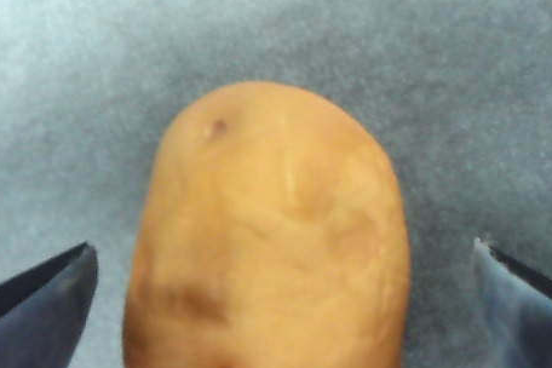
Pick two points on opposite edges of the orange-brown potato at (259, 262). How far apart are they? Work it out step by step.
Real size: about 5.5 cm
Edges: (132, 262), (409, 262)
Size in pixels = 409 - 132 = 277 px
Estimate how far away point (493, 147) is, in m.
0.144
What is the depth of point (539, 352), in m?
0.107
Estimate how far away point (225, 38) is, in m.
0.160
